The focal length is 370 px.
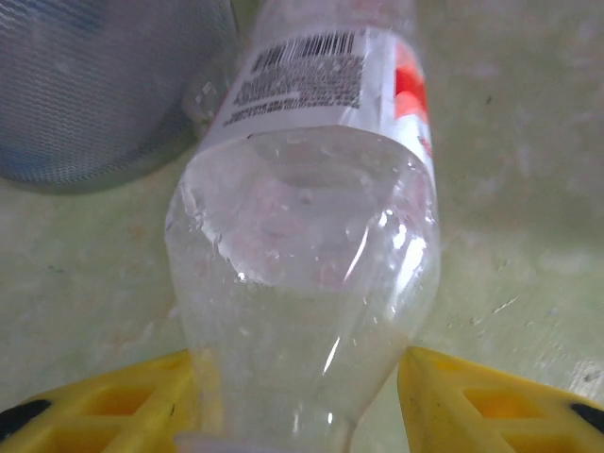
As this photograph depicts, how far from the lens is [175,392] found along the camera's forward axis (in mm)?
68

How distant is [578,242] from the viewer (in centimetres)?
19.9

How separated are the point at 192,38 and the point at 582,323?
254 mm

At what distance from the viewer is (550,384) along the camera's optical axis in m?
0.174

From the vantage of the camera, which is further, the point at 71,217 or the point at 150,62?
the point at 71,217

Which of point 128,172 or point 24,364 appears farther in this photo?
point 128,172

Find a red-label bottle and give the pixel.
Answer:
[311,245]

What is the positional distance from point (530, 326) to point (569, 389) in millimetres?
31

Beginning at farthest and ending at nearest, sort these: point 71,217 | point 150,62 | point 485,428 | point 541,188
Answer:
point 71,217 > point 541,188 > point 150,62 > point 485,428

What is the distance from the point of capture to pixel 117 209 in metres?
0.235

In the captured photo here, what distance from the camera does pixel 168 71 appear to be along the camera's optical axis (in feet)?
0.665

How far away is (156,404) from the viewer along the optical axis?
6.3 cm

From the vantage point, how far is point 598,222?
0.663 ft

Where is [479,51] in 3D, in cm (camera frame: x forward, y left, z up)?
(25.6, -12.4, 12.2)

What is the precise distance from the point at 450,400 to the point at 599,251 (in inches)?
7.40

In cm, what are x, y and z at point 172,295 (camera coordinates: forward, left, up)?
(20.9, 7.3, -3.9)

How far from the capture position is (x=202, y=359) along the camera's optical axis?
0.084 m

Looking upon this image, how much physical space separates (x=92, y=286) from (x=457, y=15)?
0.309 meters
